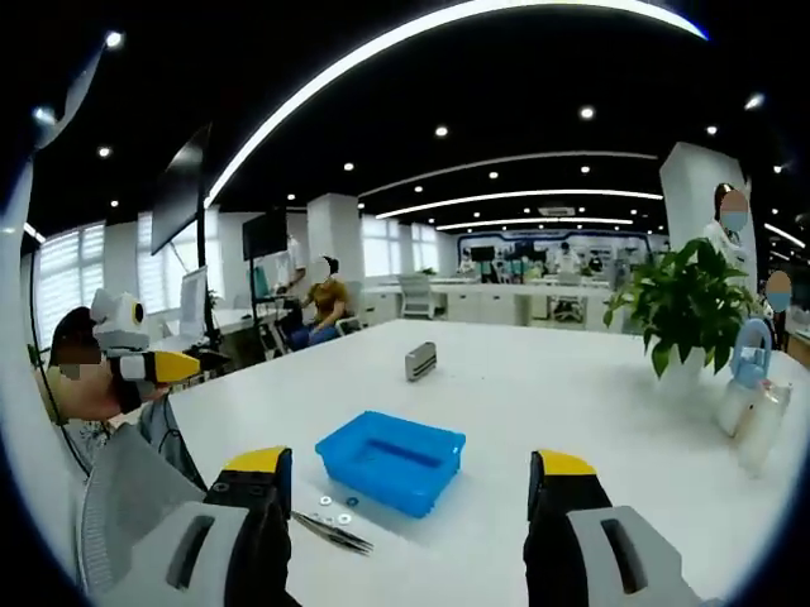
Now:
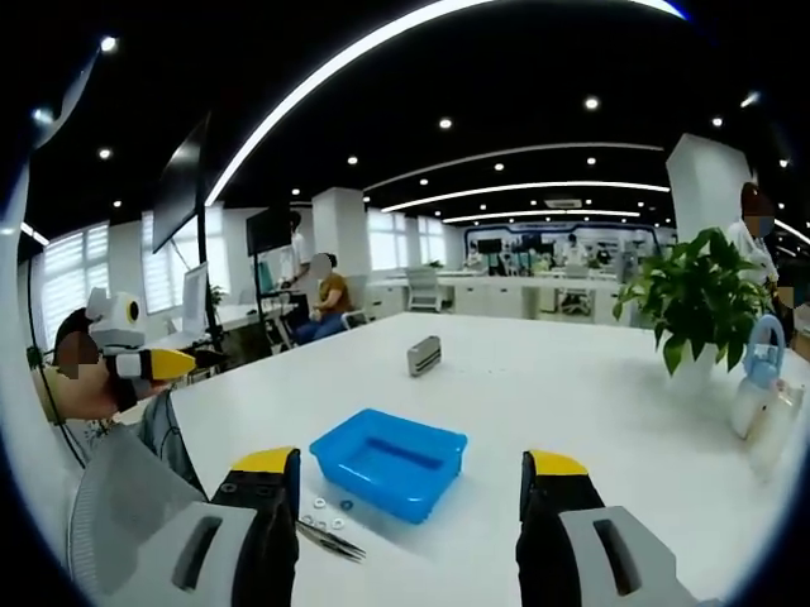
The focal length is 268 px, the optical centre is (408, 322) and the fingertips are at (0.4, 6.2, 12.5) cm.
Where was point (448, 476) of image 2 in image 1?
[448, 473]
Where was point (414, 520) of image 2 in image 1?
[417, 514]
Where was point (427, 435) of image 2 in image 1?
[427, 435]
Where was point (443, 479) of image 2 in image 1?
[443, 477]
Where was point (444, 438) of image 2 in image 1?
[444, 437]
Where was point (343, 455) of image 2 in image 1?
[347, 455]
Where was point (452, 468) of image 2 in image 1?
[451, 466]
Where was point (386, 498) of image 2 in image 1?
[390, 495]
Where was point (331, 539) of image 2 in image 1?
[339, 534]
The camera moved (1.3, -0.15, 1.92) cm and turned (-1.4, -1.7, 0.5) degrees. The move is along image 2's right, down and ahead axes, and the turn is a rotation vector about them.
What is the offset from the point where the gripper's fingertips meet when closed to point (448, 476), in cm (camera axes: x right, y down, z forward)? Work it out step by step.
In image 1: (448, 473)
Lens distortion: too large to triangulate
Depth by eye ~ 26.4 cm
Right of the camera ~ 4.5 cm
Down from the camera ~ 17.3 cm
Offset = (right, down, depth) - fingertips = (4.5, 17.3, 26.4) - (0.4, 6.2, 12.5) = (4.1, 11.1, 13.9) cm
Would closing now pinch that exact spot? no
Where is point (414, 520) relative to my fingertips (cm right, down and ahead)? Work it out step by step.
In image 1: (417, 514)
Lens distortion: too large to triangulate
Depth by eye ~ 22.5 cm
Right of the camera ~ 0.6 cm
Down from the camera ~ 20.7 cm
Offset = (right, down, depth) - fingertips = (0.6, 20.7, 22.5) - (0.4, 6.2, 12.5) = (0.2, 14.5, 10.0) cm
Would closing now pinch that exact spot? no
